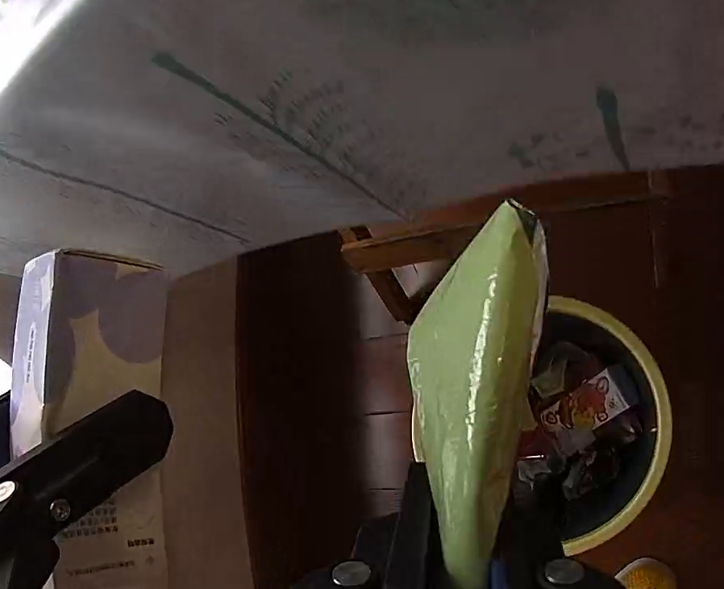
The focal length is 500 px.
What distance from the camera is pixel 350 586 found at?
0.225 ft

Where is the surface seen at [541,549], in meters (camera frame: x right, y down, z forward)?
(0.031, 0.045, 0.076)

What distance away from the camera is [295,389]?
0.892 meters

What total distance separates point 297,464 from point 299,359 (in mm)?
189

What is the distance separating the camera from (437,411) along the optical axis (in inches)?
3.64

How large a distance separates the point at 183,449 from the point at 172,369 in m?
0.131

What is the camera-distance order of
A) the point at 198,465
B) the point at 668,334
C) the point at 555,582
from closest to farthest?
1. the point at 555,582
2. the point at 668,334
3. the point at 198,465

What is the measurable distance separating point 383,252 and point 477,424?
585 mm

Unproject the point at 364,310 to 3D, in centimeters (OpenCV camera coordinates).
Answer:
(0.3, 2.7, 86.0)

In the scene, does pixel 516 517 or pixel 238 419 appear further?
pixel 238 419

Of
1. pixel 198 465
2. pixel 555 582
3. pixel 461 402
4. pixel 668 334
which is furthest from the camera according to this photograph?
pixel 198 465

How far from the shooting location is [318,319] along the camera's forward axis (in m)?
0.904

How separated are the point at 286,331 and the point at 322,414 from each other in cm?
17.5

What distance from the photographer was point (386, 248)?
0.654 m

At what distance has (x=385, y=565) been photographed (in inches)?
2.95

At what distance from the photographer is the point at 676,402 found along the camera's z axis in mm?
573

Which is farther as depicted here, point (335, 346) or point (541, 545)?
point (335, 346)

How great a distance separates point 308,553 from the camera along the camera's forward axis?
806 millimetres

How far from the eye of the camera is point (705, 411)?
0.549 metres

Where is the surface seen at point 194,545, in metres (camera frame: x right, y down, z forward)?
(-0.296, 0.402, 0.723)

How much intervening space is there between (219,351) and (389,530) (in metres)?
0.850

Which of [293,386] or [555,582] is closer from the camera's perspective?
[555,582]

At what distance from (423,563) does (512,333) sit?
1.67 inches
